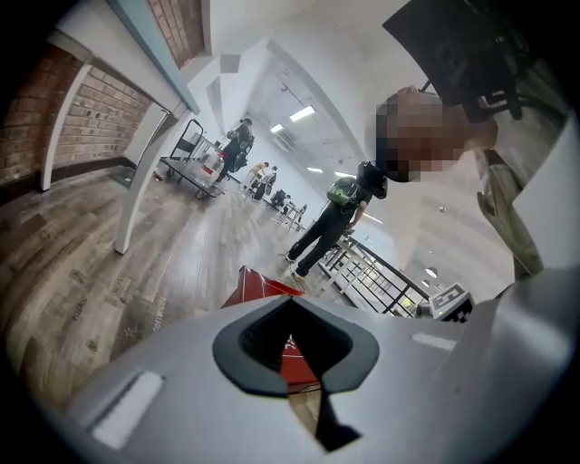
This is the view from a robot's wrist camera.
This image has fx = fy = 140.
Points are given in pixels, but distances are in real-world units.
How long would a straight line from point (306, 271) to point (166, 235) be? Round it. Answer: 1.7 m or so.
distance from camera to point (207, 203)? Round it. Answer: It's 1.7 m away.
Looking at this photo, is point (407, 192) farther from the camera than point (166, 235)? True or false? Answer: true
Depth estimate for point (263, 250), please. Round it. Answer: I'd estimate 1.8 m.
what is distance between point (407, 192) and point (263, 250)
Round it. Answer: About 3.9 m, straight-line.
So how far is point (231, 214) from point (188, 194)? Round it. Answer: I'd say 0.7 m.
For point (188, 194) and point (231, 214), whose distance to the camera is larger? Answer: That's point (231, 214).
